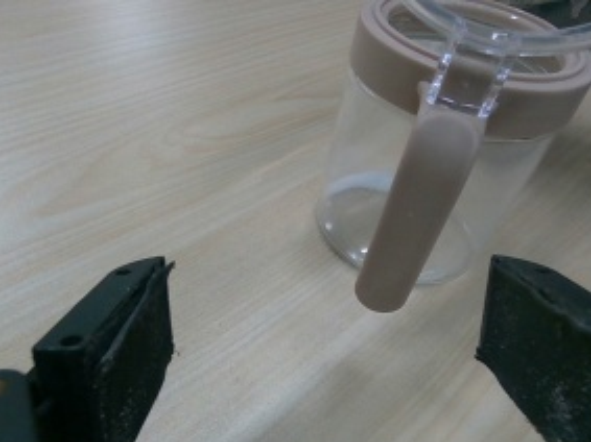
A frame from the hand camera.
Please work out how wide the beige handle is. It's about 1.7 centimeters across.
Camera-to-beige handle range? Roughly 11.6 centimeters.
